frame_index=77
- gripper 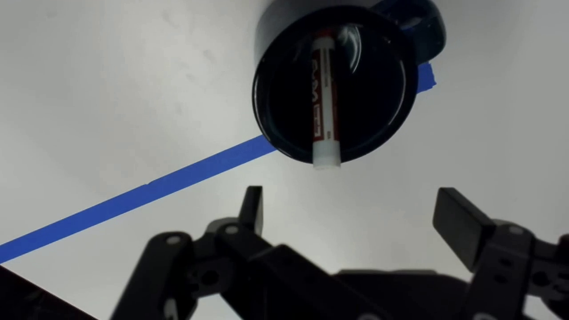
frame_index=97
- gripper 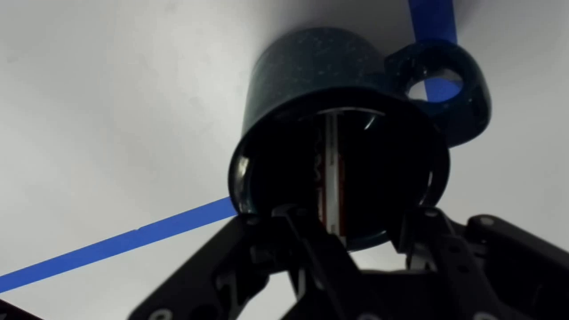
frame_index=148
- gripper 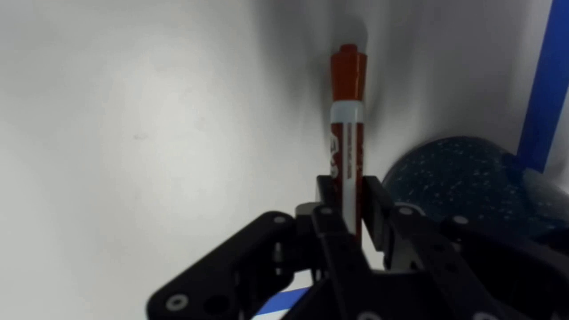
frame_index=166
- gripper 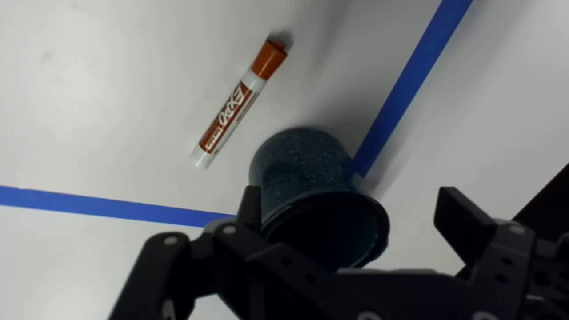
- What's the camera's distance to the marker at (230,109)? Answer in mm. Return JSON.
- {"estimate_mm": 250}
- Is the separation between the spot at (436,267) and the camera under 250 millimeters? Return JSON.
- {"estimate": false}
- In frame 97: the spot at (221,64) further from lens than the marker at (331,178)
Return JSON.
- {"estimate": true}
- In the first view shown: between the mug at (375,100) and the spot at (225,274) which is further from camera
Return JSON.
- {"estimate": "mug at (375,100)"}
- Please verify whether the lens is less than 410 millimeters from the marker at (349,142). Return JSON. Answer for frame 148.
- {"estimate": true}
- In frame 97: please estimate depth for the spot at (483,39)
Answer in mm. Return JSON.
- {"estimate_mm": 203}
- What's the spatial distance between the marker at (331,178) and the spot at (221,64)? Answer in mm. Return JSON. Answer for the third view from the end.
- {"estimate_mm": 104}
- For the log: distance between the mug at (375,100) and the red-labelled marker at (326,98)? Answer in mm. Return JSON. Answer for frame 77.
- {"estimate_mm": 39}
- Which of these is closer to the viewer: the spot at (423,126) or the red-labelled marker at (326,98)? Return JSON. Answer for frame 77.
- {"estimate": "red-labelled marker at (326,98)"}
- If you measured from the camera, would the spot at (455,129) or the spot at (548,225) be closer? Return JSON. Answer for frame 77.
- {"estimate": "spot at (455,129)"}
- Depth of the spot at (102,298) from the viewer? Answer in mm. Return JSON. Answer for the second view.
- {"estimate_mm": 385}
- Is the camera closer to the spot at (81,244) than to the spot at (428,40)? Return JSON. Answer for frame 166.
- {"estimate": false}
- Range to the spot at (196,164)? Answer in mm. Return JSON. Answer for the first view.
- {"estimate_mm": 330}
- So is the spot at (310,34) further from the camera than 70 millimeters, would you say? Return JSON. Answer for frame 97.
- {"estimate": true}
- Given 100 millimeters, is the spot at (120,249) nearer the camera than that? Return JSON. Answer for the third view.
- {"estimate": false}
